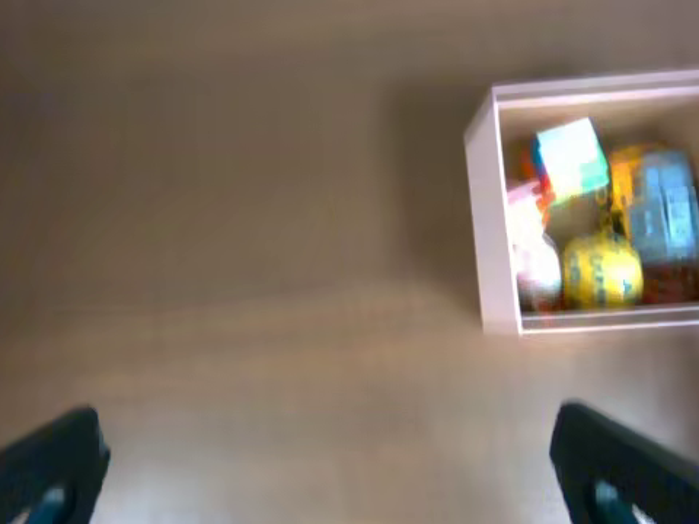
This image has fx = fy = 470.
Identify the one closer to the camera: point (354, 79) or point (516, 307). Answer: Point (516, 307).
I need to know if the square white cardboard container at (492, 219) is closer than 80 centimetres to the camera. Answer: Yes.
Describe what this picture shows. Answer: A blurry view looking down at a brown surface, with a white open box of small colorful objects on the right and two dark gripper fingers at the bottom corners.
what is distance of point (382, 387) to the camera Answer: 45.7 centimetres.
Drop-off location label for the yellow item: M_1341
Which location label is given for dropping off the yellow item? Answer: M_1341
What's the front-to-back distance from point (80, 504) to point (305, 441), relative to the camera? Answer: 36.8 centimetres.
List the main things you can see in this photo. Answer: white box, small colorful objects, brown surface, two dark gripper fingers
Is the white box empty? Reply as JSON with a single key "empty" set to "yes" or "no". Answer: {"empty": "no"}
